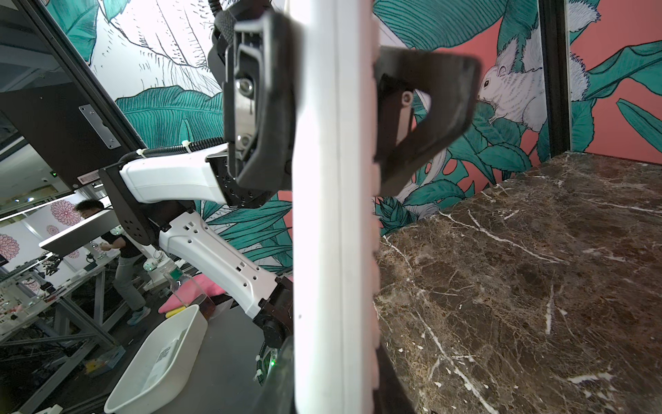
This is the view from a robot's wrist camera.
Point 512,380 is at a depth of 29 cm.
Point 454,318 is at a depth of 38 cm.
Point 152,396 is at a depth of 49 cm.
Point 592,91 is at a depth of 53 cm.
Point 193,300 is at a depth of 75 cm.
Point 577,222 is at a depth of 42 cm.
